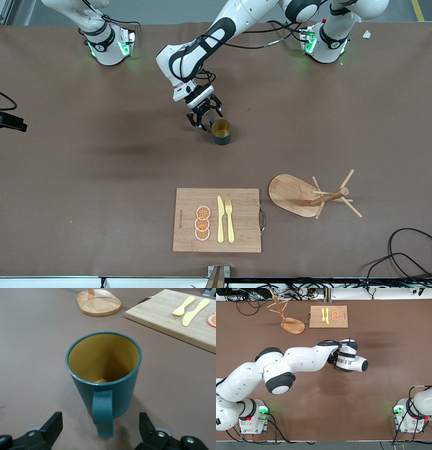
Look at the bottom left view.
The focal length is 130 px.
How should the TCP move vertically in its camera image, up or down, to point straight at the cup at (104, 369)? up
What forward advance puts the fingertips level with the cup at (104, 369)? A rough figure will do. 2 in
